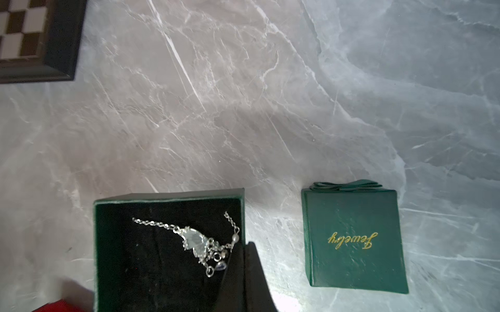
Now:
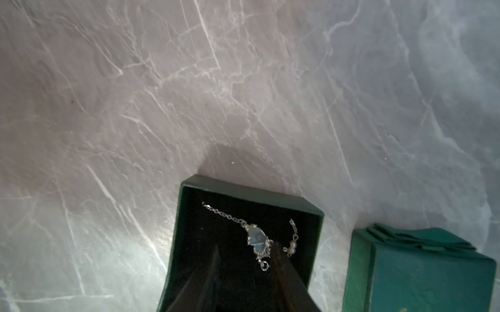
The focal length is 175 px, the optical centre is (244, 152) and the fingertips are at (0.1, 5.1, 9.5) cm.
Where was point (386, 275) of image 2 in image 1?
[317, 211]
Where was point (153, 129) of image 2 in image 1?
[176, 151]
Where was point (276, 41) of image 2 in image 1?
[234, 89]
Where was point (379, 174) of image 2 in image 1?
[311, 151]
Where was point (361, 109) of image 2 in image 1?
[291, 113]
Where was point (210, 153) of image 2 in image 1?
[206, 158]
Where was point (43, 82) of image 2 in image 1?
[123, 139]
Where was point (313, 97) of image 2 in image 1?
[260, 114]
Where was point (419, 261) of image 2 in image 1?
[338, 199]
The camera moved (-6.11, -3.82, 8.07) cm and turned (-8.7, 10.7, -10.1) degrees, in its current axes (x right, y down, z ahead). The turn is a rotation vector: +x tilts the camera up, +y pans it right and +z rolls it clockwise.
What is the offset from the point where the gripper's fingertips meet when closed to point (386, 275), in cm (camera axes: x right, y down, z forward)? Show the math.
Same point in image 1: (317, 211)
Lens distortion: small
Without the rotation = (317, 211) rotated by (8.7, -10.7, 10.1) degrees = (271, 188)
Parallax in x = 271 - 386 = -115 px
Pixels from centre = 271 - 244 = 27 px
Depth = (focal length · move right - pixels from centre · move ahead) / parallax = (175 · (-6.11) - 27 · 8.07) / (-115) = (-1069.25 - 217.89) / (-115) = -1287.14 / (-115) = 11.2 cm
Right of the camera ≈ 9.1 cm
Down from the camera ≈ 7.4 cm
From the fingertips = (right, down, depth) - fingertips = (9.1, 7.4, 11.2) - (0.1, 5.1, 9.5) = (9.0, 2.3, 1.7) cm
If I closed now, would that point be between the fingertips? no
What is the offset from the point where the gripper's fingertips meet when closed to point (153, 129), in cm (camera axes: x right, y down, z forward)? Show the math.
Same point in image 1: (176, 151)
Lens distortion: small
Without the rotation = (176, 151) rotated by (8.7, -10.7, 10.1) degrees = (137, 106)
Parallax in y = 106 - 129 = -23 px
Pixels from centre = 106 - 152 = -46 px
Depth = (focal length · move down - pixels from centre · move ahead) / parallax = (175 · (-3.82) - (-46) · 8.07) / (-23) = (-668.5 - (-371.22)) / (-23) = -297.28 / (-23) = 12.9 cm
Right of the camera = (x - centre x) · depth / focal length = (153 - 244) · 12.9 / 175 = -6.7 cm
Down from the camera = (y - centre y) · depth / focal length = (129 - 152) · 12.9 / 175 = -1.7 cm
From the fingertips = (right, down, depth) - fingertips = (-6.7, -1.7, 12.9) - (0.1, 5.1, 9.5) = (-6.8, -6.8, 3.4) cm
If I closed now, would that point be between the fingertips? no
